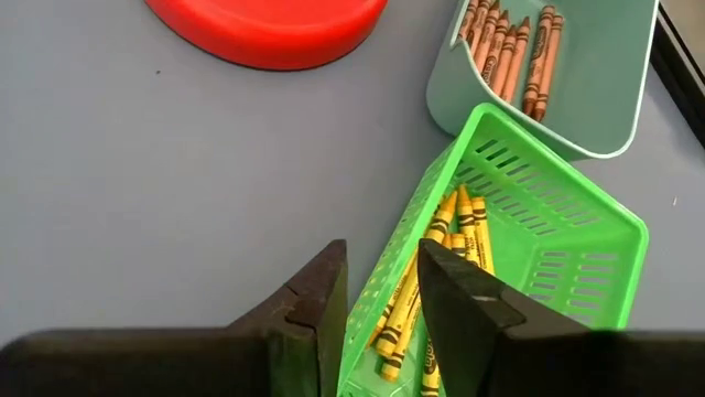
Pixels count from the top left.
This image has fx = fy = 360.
The distance from the fingertips to the green basket at column 573, row 238 is 5.8 inches.
For the jaws to point directly at the pale teal tray at column 617, row 121, the camera frame direction is up.
With the gripper as reference, the pale teal tray at column 617, row 121 sits to the right.
